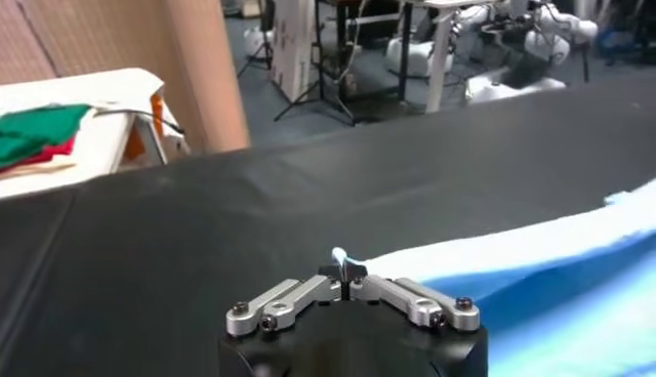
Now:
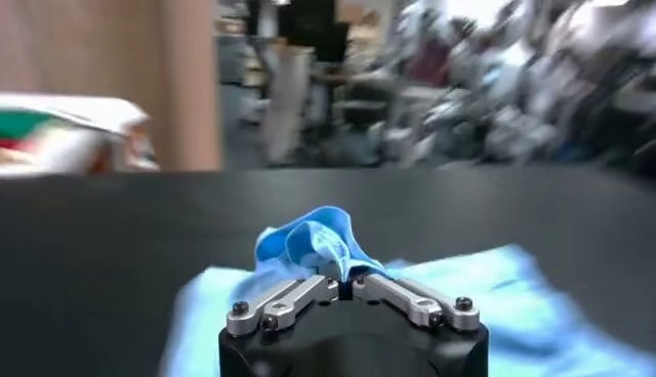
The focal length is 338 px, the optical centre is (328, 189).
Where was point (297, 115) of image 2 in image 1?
[311, 45]
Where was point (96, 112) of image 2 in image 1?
[122, 91]
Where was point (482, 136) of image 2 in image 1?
[512, 39]
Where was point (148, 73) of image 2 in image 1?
[149, 27]
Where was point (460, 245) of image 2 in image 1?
[542, 199]
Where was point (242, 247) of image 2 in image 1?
[319, 235]
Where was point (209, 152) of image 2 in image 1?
[231, 105]
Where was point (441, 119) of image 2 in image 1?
[469, 24]
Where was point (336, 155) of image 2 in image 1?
[354, 83]
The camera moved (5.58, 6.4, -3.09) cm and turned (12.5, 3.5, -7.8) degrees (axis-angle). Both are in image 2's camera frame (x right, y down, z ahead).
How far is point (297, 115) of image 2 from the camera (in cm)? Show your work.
Same point in image 1: (311, 45)
Lens distortion: small
Without the rotation = (311, 45) rotated by (-12.5, -3.5, 7.8) degrees = (306, 123)
Shift in x = 306 − 297 = 9 px, too small to triangulate
Estimated depth ≈ 250.5 cm
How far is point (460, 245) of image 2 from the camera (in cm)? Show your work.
Same point in image 1: (542, 199)
Lens distortion: small
Without the rotation = (542, 199) rotated by (-12.5, -3.5, 7.8) degrees = (514, 301)
Shift in y = 301 − 245 = 56 px
Pixels from centre = 301 − 189 = 112 px
Depth = (focal length × move down − pixels from centre × move ahead) ÷ shift = (338 × 6.4 − 112 × (-3.09)) ÷ 56 = (2163.2 − (-346.08)) ÷ 56 = 2509.28 ÷ 56 = 44.8 cm
